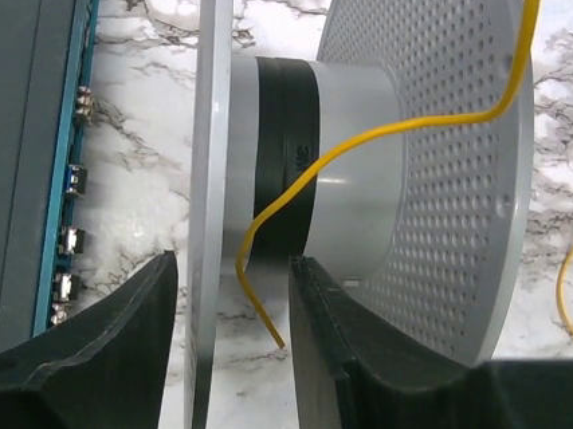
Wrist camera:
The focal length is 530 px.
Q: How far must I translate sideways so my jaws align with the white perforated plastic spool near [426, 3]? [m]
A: The lateral offset of the white perforated plastic spool near [426, 3] from the gripper fingertips is 0.055 meters to the right.
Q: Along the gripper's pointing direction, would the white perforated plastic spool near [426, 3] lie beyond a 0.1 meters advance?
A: No
